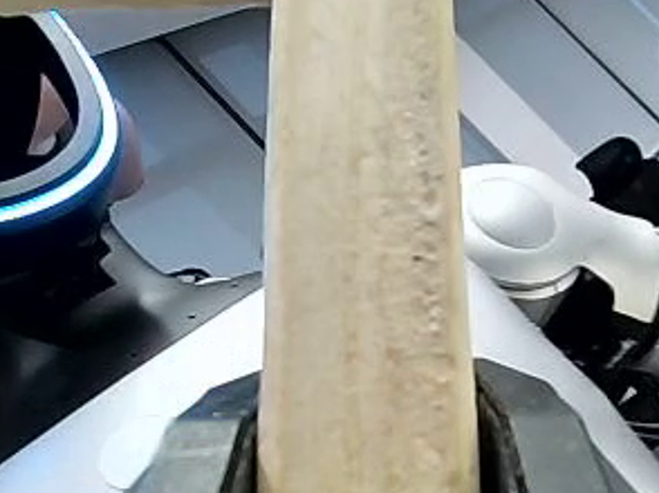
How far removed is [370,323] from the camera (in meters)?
0.07

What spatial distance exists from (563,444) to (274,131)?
51 mm

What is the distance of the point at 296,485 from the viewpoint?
0.224ft

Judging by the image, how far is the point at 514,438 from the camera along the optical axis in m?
0.07

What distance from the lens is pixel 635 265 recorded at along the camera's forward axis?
0.31 meters

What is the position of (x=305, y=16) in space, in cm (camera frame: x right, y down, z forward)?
(-0.3, -3.0, 9.5)

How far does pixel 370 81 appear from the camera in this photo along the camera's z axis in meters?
0.09

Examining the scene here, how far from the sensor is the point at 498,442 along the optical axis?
6.8cm

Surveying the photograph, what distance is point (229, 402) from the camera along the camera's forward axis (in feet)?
0.26

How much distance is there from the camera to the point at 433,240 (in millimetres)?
79

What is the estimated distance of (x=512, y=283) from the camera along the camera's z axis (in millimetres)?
293

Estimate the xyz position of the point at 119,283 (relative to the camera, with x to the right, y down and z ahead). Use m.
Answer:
(-0.071, 0.013, 0.236)

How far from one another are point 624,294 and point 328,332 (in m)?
0.27

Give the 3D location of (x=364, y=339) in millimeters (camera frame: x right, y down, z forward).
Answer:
(4, 10, 74)
